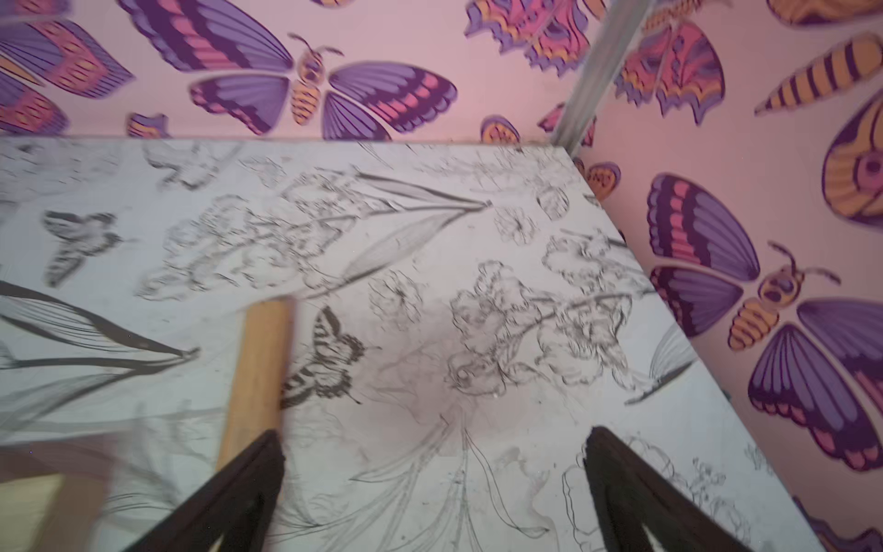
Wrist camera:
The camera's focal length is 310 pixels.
Can you tell me the distance from the gripper's fingers to the light-brown wooden handle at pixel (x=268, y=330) (centimetres)? A rough figure will do.
Answer:
roughly 20 centimetres
